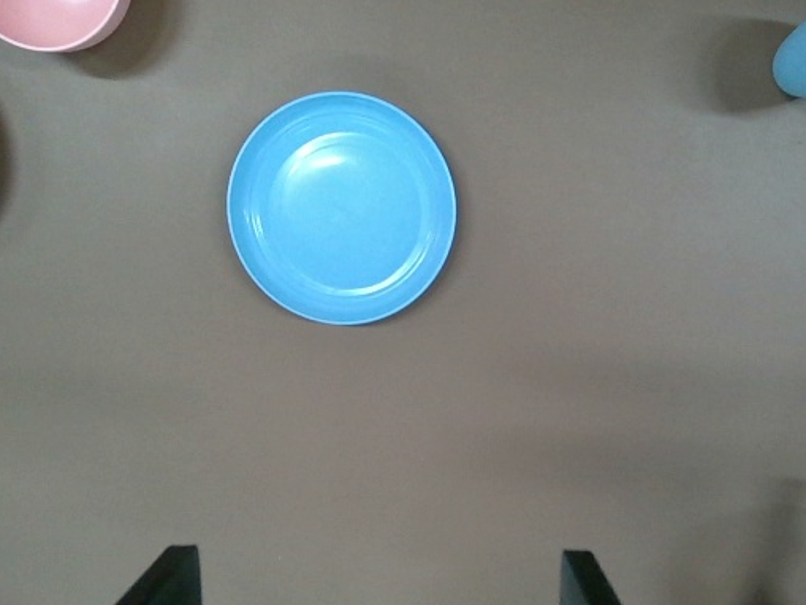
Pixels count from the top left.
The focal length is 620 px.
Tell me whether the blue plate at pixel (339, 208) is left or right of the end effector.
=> left
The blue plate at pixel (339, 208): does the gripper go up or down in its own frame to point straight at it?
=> up
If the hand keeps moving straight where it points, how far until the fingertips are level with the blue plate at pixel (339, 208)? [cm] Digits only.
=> 40.5
